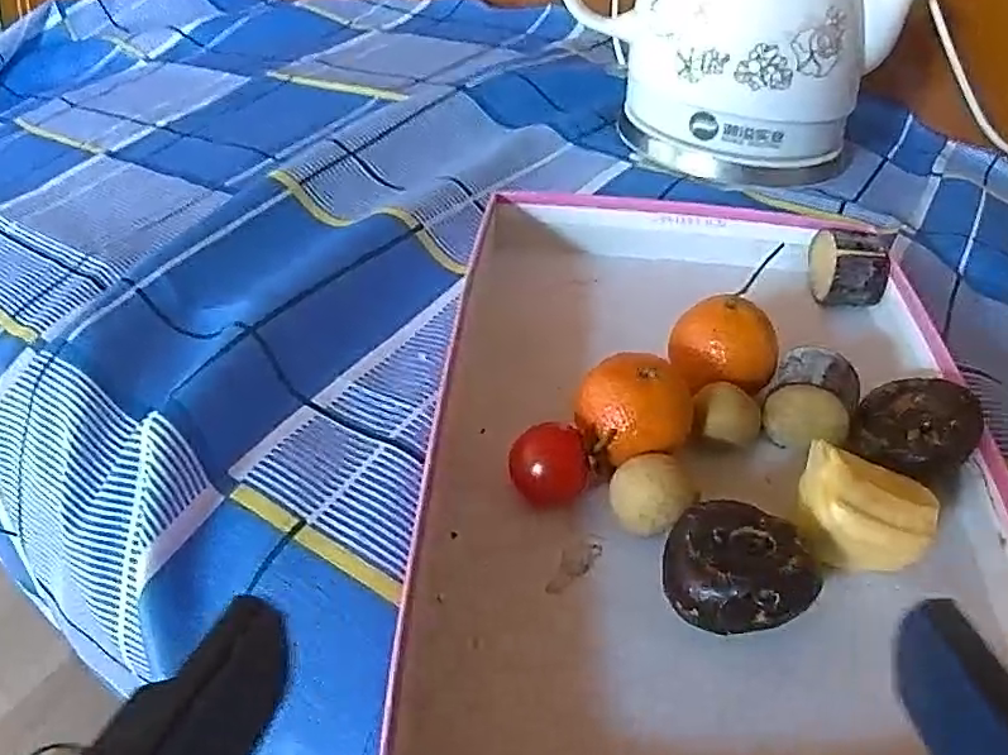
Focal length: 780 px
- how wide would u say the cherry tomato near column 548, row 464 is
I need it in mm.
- 25 mm wide.
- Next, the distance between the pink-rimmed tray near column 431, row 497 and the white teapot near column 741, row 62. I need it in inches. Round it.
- 12 in
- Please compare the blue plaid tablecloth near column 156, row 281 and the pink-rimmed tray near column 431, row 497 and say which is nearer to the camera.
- Pretty sure it's the pink-rimmed tray.
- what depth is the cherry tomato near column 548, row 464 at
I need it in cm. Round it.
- Around 23 cm.
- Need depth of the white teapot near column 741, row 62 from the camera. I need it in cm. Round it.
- About 40 cm.
